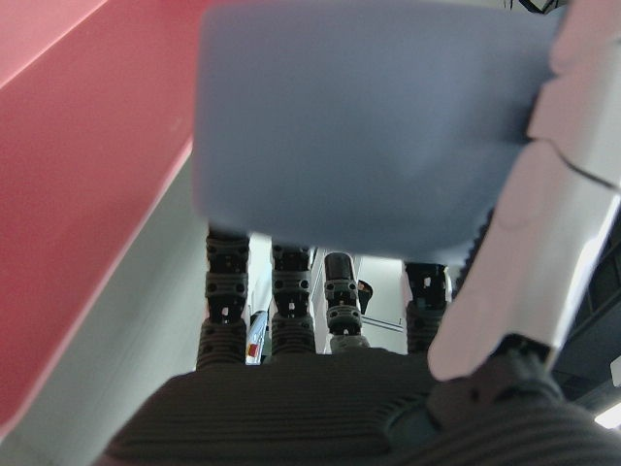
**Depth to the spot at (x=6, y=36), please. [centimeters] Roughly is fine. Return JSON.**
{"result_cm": 22}

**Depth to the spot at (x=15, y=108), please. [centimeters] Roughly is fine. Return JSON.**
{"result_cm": 23}

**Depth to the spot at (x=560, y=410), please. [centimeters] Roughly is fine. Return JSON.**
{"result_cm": 6}

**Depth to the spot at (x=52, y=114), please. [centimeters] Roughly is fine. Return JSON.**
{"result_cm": 24}

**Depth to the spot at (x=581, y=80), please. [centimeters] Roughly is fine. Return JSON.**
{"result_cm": 7}

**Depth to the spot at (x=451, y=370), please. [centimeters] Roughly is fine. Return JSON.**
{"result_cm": 8}

